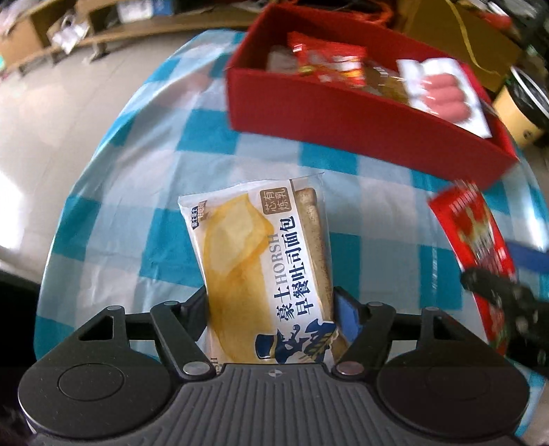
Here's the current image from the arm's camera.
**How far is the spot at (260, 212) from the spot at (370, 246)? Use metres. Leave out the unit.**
0.096

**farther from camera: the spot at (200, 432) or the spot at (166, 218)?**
spot at (166, 218)

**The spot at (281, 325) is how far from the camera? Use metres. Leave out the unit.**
0.126

